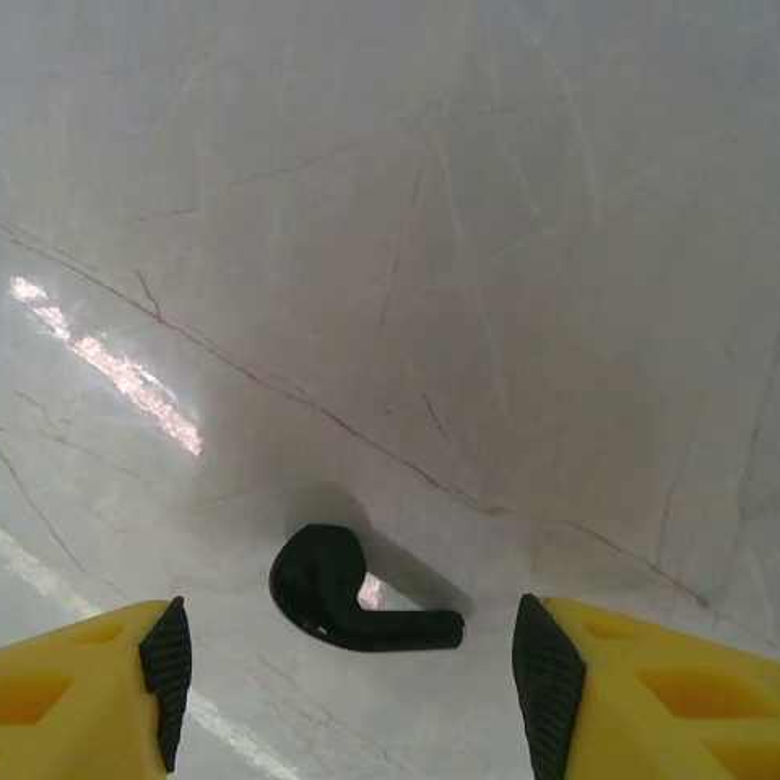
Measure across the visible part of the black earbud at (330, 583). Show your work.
Real size ≈ 2.8 cm
Opposite edges: (283, 546), (418, 651)
Size in the image = √((418 - 283)² + (651 - 546)²) = 171 px
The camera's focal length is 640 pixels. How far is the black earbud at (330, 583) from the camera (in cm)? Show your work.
Distance = focal length · real size / size in the image = 640 · 2.8 / 171 = 10.5 cm
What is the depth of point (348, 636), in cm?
10.1
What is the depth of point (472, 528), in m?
0.102
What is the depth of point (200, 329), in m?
0.098
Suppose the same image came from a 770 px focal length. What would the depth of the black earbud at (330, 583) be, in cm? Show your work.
Distance = focal length · real size / size in the image = 770 · 2.8 / 171 = 12.6 cm
